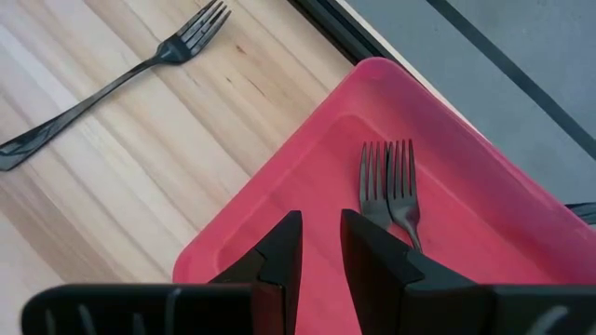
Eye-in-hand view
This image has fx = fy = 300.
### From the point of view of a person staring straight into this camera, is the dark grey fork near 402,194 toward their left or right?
Left

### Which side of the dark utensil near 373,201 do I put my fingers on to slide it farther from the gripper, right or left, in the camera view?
Left

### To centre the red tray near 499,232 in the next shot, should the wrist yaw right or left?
Right

